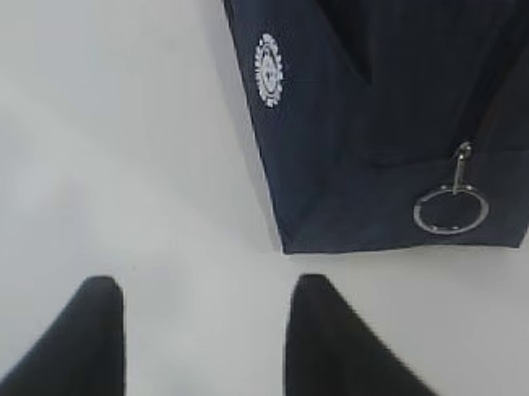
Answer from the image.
To grasp the navy fabric lunch bag at 434,4, the jaws have to slide right.
In the wrist view, the vertical jog that puts the tool tip in line with the navy fabric lunch bag at 434,4 is 15 mm up.
Counting only the direction the gripper points, the navy fabric lunch bag at 434,4 is ahead of the jaw tips by 159 mm.
